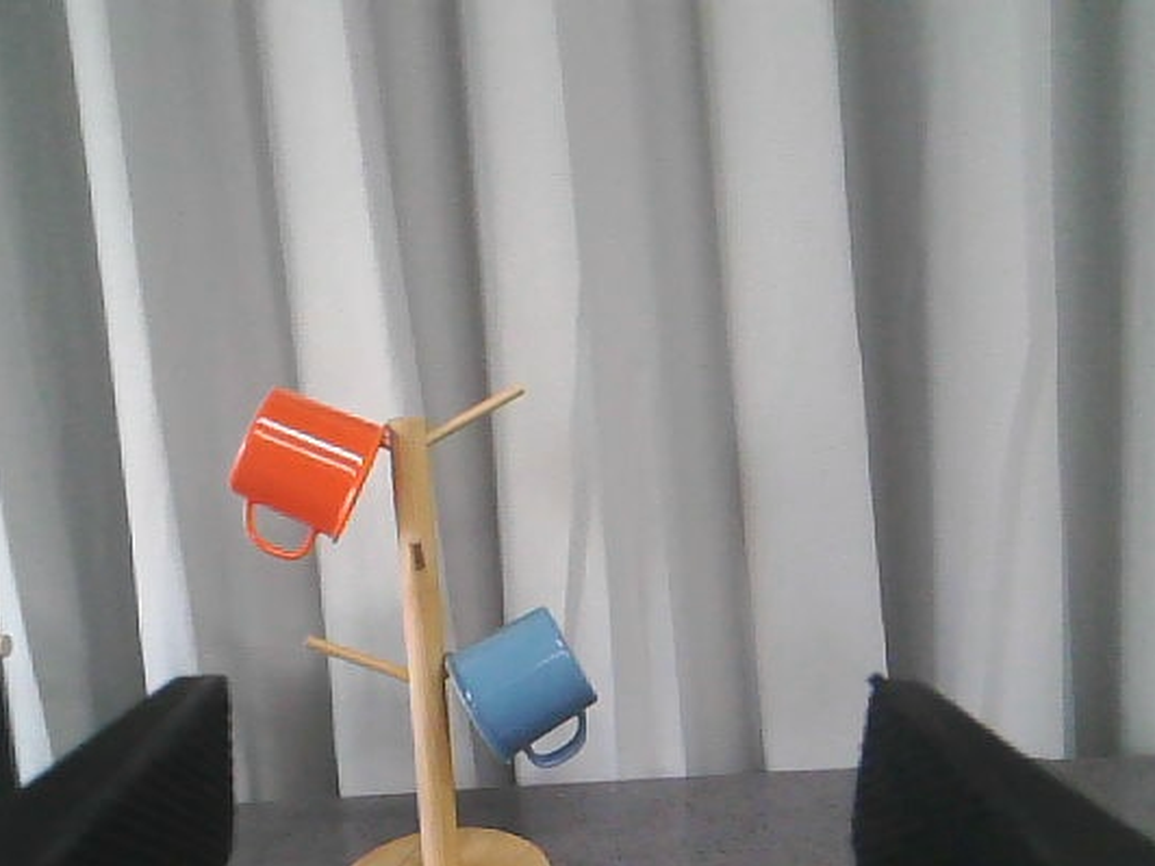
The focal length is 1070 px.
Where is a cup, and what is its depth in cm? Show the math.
Location: (307, 454)
Endpoints: (237, 454), (354, 501)
Apparent size = √((354 − 237)² + (501 − 454)²) = 126 px
Real size ≈ 6.9 cm
Distance = focal length × real size / apparent size = 1070 × 6.9 / 126 = 58.6 cm
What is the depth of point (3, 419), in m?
0.77
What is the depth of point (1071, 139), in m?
0.71
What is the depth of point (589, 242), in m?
0.72
